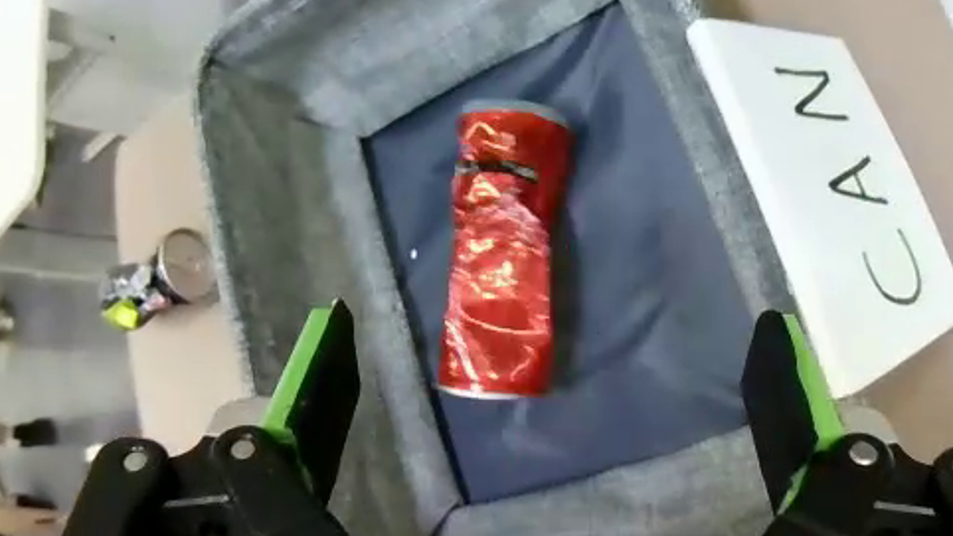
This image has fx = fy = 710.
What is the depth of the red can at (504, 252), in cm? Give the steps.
Real size ≈ 14.1 cm
Opposite edges: (491, 398), (517, 108)
Size in the image = √((517 - 491)² + (398 - 108)²) = 291 px
Distance from the camera = focal length · real size / size in the image = 710 · 14.1 / 291 = 34.4 cm
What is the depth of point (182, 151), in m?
0.583
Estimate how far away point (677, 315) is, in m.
0.316
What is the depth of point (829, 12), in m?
0.318
